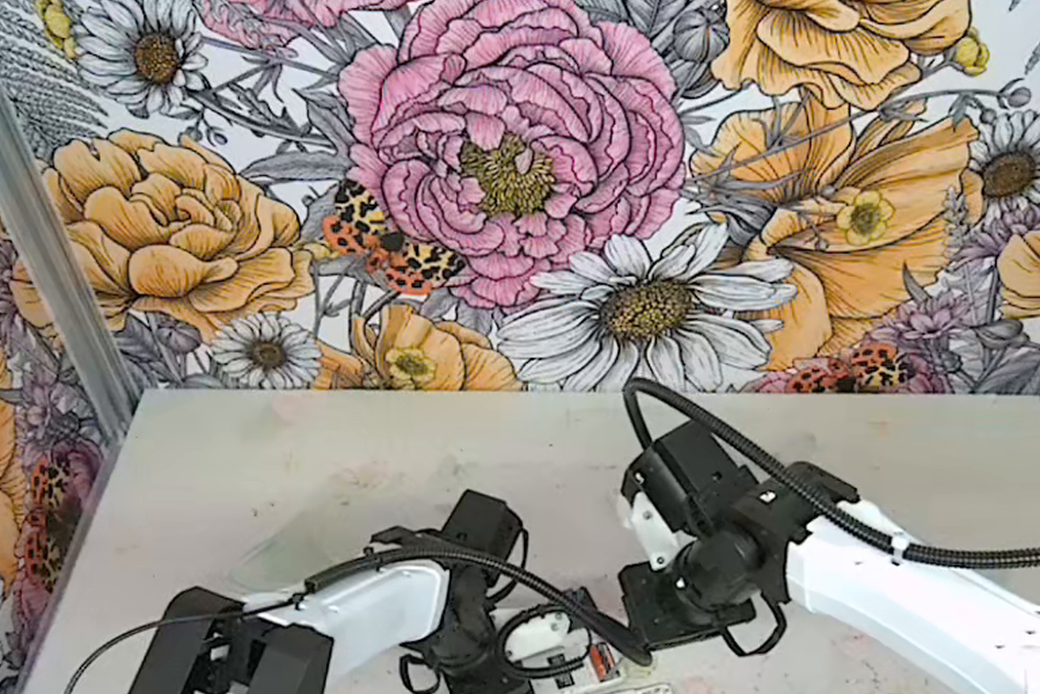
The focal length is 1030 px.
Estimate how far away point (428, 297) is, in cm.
115.3
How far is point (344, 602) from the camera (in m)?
0.62
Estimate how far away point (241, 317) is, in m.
1.18
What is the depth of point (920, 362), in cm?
124.0
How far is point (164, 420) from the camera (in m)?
1.25
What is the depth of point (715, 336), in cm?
120.2
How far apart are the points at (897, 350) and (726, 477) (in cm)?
60.7
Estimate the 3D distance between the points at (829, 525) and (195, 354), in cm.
88.1
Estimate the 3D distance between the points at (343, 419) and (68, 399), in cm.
30.3
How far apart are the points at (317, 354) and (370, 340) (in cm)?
7.0
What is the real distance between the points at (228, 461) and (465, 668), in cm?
48.6
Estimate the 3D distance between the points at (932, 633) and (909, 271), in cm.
68.1
